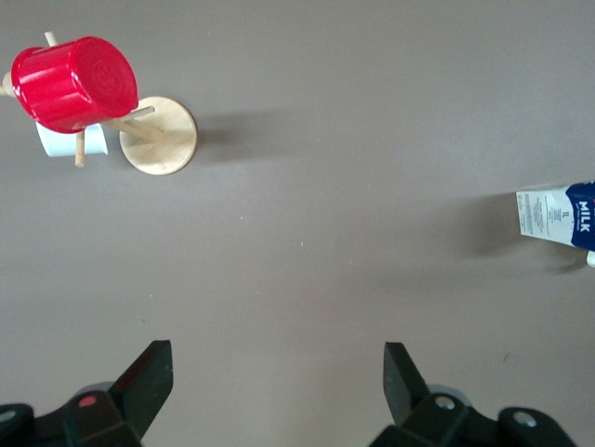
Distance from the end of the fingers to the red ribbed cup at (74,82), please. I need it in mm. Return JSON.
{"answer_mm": 275}
